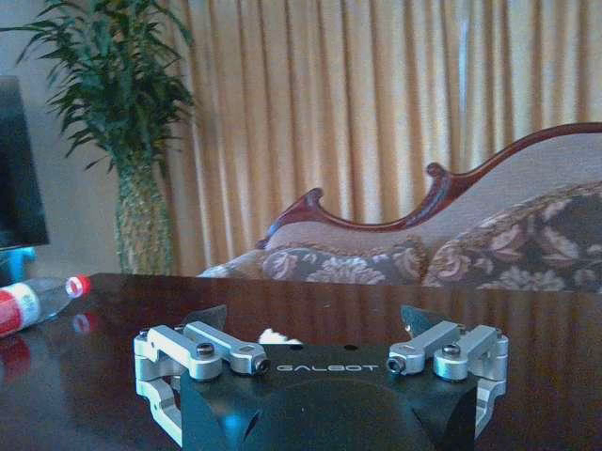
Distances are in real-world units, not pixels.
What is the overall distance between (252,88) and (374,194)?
1.06 m

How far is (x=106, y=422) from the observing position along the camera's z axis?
0.29 meters

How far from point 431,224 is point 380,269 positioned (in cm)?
34.0

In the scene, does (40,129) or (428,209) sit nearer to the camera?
(428,209)

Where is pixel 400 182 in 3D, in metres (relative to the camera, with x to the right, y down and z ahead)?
(0.608, -0.265, 2.177)

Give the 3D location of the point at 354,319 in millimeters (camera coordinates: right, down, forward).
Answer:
(68, 110, 437)

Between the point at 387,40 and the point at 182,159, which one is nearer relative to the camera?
the point at 387,40

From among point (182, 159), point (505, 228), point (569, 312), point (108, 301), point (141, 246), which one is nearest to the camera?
point (569, 312)

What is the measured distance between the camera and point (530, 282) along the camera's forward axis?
122.9 centimetres

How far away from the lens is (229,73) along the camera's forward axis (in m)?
2.45

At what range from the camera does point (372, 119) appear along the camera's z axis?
2.15 metres

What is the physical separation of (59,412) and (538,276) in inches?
53.61

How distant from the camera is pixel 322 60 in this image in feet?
7.26

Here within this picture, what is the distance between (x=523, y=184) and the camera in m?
1.42

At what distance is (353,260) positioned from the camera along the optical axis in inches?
60.99

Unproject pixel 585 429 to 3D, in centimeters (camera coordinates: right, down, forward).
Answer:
(19.0, 13.4, 24.1)

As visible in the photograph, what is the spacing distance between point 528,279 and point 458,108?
3.623ft

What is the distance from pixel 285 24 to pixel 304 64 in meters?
0.27

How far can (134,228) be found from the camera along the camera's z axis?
2.15 metres

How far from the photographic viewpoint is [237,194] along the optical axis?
101.36 inches

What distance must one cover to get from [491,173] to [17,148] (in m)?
2.43

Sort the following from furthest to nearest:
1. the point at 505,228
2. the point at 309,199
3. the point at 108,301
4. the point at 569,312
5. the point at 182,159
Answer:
the point at 182,159, the point at 309,199, the point at 505,228, the point at 108,301, the point at 569,312

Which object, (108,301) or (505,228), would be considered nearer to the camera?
(108,301)
